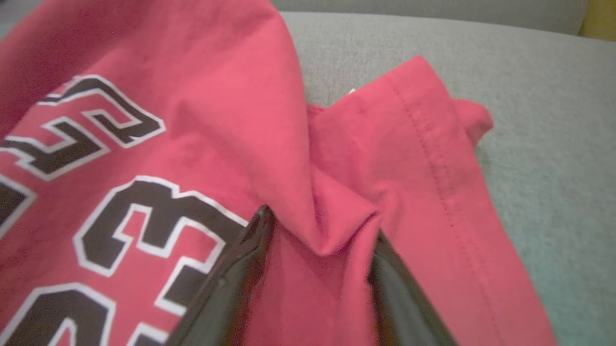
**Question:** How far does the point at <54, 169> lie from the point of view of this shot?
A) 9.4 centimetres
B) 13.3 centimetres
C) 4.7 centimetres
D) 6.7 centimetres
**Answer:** A) 9.4 centimetres

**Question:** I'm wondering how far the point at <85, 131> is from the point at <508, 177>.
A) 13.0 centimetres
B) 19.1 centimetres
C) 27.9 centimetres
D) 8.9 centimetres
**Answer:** B) 19.1 centimetres

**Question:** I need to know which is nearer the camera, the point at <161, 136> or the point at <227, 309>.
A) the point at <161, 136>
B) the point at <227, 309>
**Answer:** B) the point at <227, 309>

